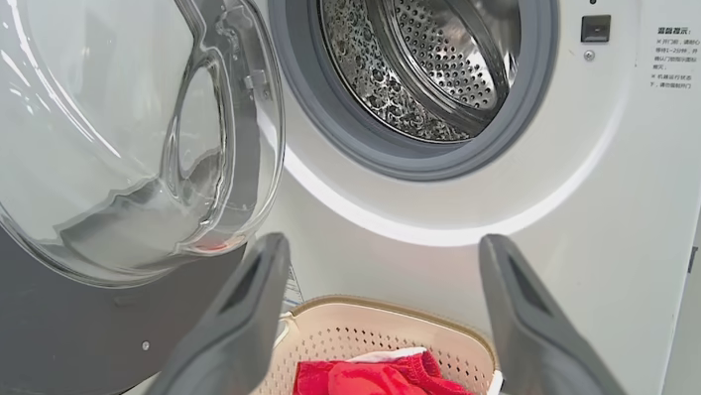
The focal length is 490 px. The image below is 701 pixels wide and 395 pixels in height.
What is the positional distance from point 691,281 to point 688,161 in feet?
1.63

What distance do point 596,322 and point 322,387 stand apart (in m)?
0.34

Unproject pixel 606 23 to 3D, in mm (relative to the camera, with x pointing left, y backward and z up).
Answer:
(-207, -395, 141)

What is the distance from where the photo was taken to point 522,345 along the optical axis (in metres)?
0.08

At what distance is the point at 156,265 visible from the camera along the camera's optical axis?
0.39 metres

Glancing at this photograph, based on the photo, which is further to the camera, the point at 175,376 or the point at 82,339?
the point at 82,339

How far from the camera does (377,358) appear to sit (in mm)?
614

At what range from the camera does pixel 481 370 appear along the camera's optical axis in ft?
1.82

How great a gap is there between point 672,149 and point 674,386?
1.262 feet

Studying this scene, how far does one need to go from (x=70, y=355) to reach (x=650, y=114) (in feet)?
1.58

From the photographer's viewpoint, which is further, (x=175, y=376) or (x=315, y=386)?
(x=315, y=386)

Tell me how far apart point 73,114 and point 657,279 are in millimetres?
505

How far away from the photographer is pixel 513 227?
508mm

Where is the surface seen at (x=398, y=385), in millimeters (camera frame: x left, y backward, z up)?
(-56, -554, -223)

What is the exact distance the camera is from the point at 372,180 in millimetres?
600

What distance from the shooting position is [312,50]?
57.1 centimetres

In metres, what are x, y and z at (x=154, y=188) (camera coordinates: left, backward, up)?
(0.143, -0.358, 0.007)

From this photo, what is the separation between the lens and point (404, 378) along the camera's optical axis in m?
0.57

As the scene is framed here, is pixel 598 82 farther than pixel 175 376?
Yes

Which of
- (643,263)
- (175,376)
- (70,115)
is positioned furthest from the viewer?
(643,263)

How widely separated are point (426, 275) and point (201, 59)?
359mm

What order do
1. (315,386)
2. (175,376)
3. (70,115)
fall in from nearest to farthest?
(175,376)
(70,115)
(315,386)

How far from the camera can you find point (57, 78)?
0.31 meters
